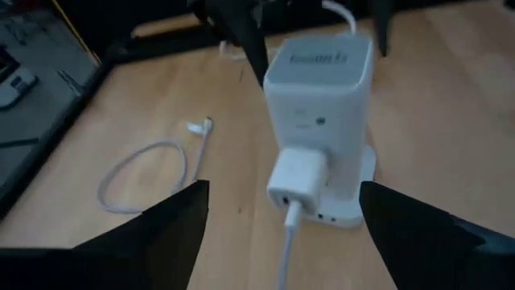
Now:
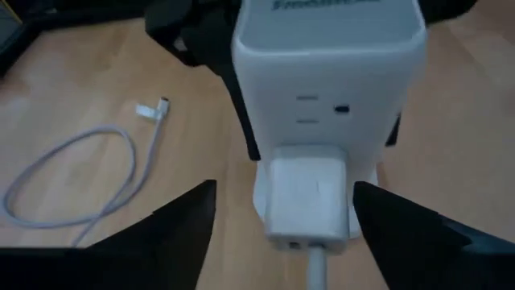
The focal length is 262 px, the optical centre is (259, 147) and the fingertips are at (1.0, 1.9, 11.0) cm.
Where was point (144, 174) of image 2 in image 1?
[193, 178]
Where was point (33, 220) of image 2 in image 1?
[116, 207]
